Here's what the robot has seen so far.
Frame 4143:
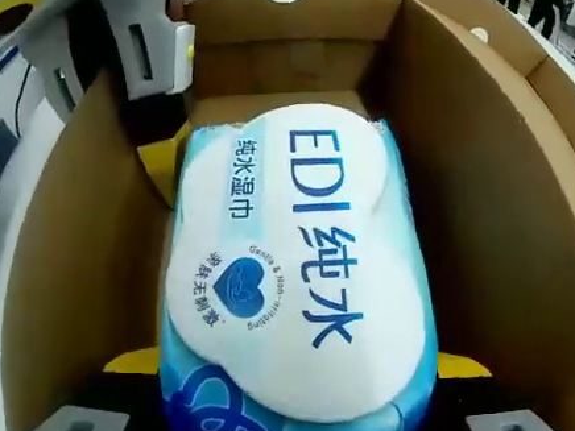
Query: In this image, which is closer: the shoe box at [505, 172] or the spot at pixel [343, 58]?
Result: The shoe box at [505, 172].
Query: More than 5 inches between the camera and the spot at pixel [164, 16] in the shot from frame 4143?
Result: No.
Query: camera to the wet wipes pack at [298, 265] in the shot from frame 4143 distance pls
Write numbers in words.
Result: Three inches.
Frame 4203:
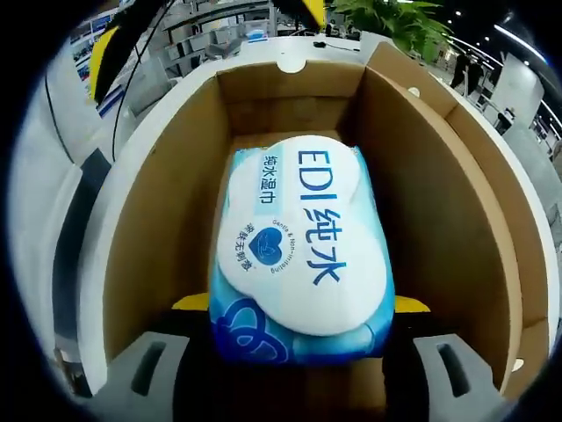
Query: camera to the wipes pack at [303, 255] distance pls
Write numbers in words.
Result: Three inches.
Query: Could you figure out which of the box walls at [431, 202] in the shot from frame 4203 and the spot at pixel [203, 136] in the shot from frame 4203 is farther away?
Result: The spot at pixel [203, 136] in the shot from frame 4203.
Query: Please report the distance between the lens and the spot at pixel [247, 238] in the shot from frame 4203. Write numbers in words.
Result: Three inches.
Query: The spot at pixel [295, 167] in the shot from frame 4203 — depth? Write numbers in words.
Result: Four inches.
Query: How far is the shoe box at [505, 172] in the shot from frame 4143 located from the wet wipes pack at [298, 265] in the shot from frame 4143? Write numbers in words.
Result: Three inches.
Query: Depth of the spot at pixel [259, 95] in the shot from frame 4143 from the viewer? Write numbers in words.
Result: Eight inches.
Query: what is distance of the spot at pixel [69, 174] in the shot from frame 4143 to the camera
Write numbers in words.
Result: Three inches.
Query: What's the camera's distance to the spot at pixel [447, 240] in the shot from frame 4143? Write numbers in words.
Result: Four inches.
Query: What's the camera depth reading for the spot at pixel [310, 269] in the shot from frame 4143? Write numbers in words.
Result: Three inches.
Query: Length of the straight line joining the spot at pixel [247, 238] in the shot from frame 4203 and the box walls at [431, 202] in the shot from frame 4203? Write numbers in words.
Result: Four inches.
